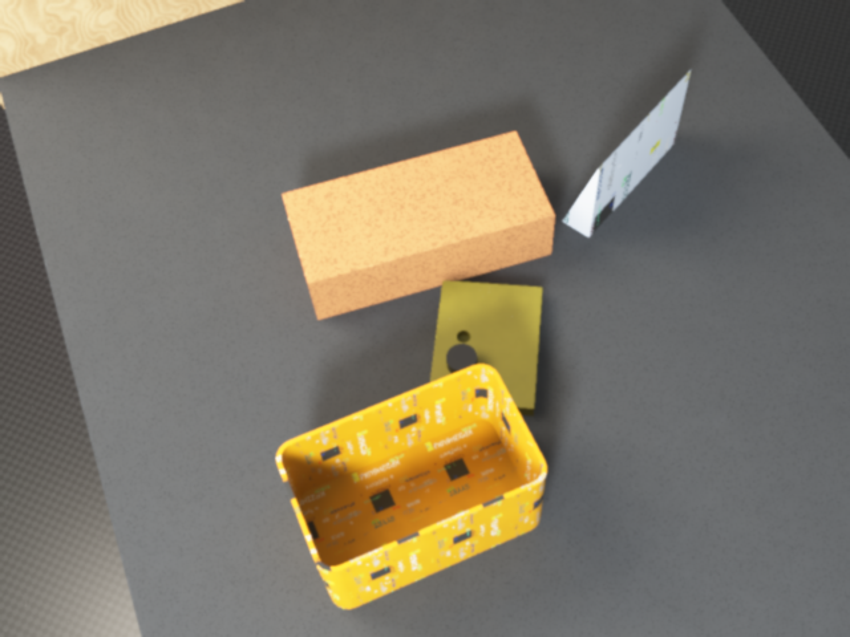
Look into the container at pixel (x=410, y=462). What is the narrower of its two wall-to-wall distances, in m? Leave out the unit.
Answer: 0.11
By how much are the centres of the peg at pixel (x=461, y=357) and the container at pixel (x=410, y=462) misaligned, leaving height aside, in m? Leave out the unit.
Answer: 0.14
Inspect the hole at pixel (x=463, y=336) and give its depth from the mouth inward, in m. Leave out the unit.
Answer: 0.01
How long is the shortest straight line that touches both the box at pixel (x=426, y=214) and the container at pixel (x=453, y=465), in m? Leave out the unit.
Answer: 0.15
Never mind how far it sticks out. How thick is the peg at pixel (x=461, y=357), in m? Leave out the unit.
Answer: 0.03
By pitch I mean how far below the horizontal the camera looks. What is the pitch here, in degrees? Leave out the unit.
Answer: 59
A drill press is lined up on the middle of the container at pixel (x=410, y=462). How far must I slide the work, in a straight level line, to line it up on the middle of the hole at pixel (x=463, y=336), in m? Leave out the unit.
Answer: 0.17
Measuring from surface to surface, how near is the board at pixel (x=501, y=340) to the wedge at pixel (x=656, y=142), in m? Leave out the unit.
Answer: 0.09
